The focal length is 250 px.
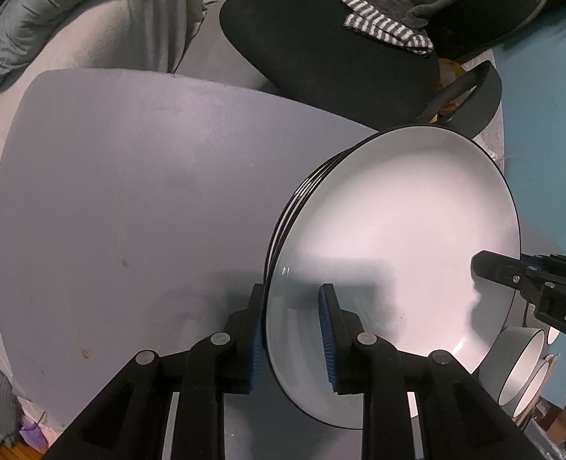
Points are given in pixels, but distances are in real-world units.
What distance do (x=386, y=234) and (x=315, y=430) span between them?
200mm

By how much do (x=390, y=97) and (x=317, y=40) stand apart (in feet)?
0.59

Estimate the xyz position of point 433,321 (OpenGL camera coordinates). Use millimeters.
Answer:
(101, -62, -140)

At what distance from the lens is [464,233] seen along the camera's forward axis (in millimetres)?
136

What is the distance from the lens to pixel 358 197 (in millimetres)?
118

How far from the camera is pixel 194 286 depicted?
6.24 inches

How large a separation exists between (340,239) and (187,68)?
96.3 centimetres

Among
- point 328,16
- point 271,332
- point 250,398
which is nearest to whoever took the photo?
point 271,332

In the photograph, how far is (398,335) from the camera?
137mm

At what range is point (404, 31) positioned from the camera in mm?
363

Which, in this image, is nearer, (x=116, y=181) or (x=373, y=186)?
(x=373, y=186)

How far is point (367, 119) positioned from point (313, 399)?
0.43m

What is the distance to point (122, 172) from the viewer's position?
14.5 cm

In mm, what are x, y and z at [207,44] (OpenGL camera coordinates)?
(-303, 721, -751)

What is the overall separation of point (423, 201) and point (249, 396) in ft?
0.63

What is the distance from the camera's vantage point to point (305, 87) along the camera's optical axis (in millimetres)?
396

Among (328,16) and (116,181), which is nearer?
(116,181)

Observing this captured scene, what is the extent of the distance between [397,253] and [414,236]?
1.4cm

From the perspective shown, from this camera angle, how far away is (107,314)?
0.485ft

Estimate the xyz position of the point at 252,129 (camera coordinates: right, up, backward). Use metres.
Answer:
(-0.021, 0.067, -0.158)

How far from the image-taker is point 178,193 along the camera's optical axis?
0.15 metres

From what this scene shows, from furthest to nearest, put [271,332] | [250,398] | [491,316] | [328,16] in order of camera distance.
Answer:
[328,16] > [250,398] > [491,316] > [271,332]

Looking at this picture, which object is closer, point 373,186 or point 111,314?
point 373,186
